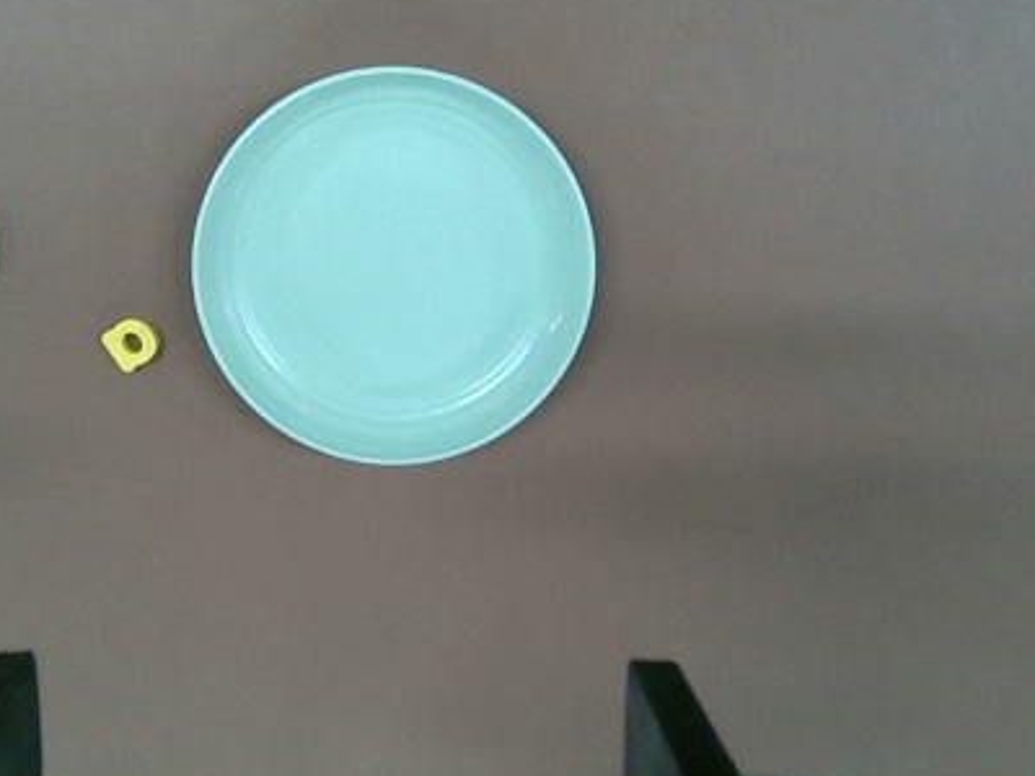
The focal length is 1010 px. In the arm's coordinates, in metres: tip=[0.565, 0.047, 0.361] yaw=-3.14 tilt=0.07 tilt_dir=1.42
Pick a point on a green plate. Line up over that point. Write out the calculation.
Green plate: at (397, 249)
Spot straight below the gripper: (387, 303)
Gap right in the picture ≈ 0.006 m
Gap up in the picture ≈ 0.027 m
Picture right, in the arm's axes = (cos(yaw), sin(yaw)) = (cos(-3.14), sin(-3.14)) = (-1.000, -0.002)
Picture up, in the arm's axes = (-sin(yaw), cos(yaw)) = (0.002, -1.000)
Move = gap right × picture right + gap up × picture up = 0.006 × (-1.000, -0.002) + 0.027 × (0.002, -1.000) = (-0.006, -0.027) m
Goal = tip + move = (0.565, 0.047) + (-0.006, -0.027) = (0.559, 0.020) m
Distance to move = √((-0.006)² + (-0.027)²) = 0.028 m
Lined up before moving (within 0.02 m)? 0.028 ≥ 0.02, so no
